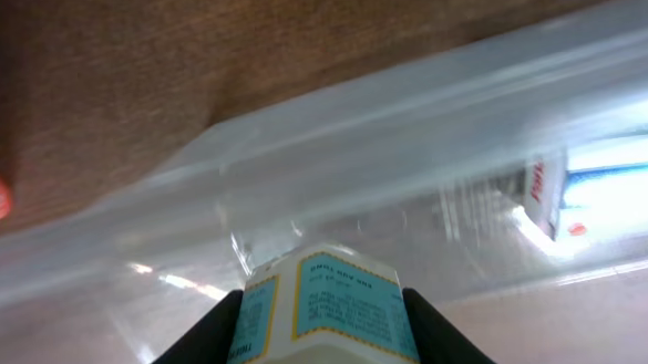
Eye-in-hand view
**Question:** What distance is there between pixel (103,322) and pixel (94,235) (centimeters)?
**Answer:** Somewhere around 5.3 centimetres.

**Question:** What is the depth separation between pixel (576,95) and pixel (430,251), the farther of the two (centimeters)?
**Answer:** Pixel (430,251) is farther by 2.9 centimetres.

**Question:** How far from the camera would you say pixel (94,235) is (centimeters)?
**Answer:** About 16.2 centimetres.

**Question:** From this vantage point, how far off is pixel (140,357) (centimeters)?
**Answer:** Estimated at 19.2 centimetres.

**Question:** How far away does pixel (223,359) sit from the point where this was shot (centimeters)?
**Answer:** Pixel (223,359) sits about 7.3 centimetres away.

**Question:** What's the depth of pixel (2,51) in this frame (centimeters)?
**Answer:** About 13.1 centimetres from the camera.

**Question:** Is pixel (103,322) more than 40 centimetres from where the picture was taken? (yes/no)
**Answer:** no

